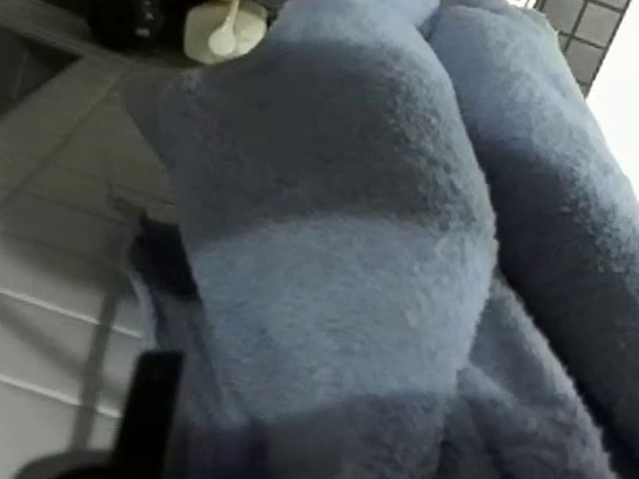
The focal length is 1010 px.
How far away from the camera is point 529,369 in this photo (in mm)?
228

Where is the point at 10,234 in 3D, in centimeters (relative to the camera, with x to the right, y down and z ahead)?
(-14.4, -0.2, 46.5)

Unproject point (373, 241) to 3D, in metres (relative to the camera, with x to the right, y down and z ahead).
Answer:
(0.014, 0.001, 0.266)

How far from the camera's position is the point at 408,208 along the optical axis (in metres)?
0.277

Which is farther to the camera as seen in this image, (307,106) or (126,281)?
(126,281)

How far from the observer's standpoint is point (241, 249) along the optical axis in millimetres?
317

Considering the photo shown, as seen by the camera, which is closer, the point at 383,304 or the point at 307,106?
the point at 383,304

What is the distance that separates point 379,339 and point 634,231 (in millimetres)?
121

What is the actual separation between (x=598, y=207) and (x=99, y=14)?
88.4 cm

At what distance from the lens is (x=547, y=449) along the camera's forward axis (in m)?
0.194

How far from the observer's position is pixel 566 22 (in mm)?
1333

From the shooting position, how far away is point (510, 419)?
206 millimetres

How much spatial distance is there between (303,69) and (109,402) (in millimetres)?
153

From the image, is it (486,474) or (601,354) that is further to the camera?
(601,354)

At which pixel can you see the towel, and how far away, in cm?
(349, 271), 25.9 cm

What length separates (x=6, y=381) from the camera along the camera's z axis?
1.095 ft

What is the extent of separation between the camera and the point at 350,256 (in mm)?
266

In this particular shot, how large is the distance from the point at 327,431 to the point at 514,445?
0.135 feet
